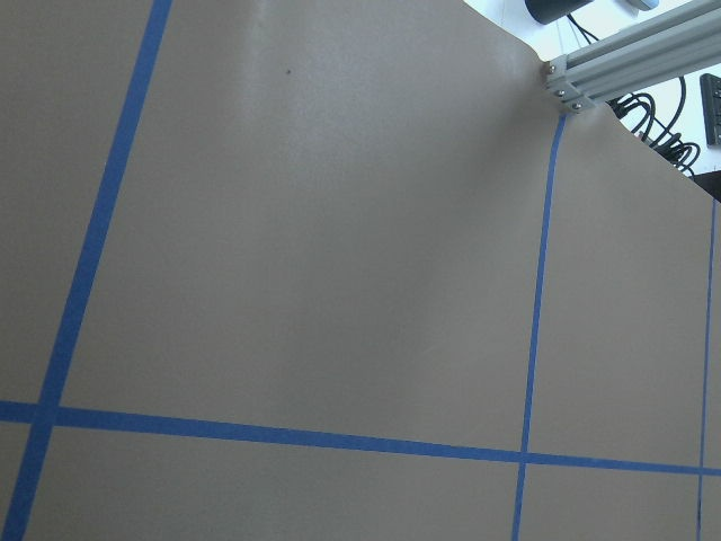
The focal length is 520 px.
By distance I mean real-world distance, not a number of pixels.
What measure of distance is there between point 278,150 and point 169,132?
0.074 m

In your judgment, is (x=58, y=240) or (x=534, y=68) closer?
(x=58, y=240)

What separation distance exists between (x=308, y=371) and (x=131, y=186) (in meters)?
0.166

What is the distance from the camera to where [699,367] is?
72.3 centimetres

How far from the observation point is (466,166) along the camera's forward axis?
0.472 metres

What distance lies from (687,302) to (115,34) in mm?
741

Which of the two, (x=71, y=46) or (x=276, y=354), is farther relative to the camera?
(x=276, y=354)

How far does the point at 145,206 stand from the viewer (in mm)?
309

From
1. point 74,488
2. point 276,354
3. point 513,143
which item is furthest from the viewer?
point 513,143

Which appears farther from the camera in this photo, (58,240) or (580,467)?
(580,467)

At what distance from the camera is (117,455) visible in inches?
11.53

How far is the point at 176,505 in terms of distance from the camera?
0.309m

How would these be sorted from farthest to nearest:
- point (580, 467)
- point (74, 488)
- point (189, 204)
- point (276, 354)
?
1. point (580, 467)
2. point (276, 354)
3. point (189, 204)
4. point (74, 488)

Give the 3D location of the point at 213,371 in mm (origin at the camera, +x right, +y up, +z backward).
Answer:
(-92, -62, -327)

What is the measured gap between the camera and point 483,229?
480 mm

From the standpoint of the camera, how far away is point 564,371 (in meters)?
0.541

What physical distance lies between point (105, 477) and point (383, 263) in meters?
0.234

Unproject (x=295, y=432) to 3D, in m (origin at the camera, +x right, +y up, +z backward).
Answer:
(-0.044, -0.109, -0.358)

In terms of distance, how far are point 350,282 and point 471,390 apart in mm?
157

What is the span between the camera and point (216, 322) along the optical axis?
0.330 m

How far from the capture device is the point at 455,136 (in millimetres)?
465

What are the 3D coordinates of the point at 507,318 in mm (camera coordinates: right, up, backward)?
(138, -43, -492)

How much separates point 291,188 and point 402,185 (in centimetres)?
10.3
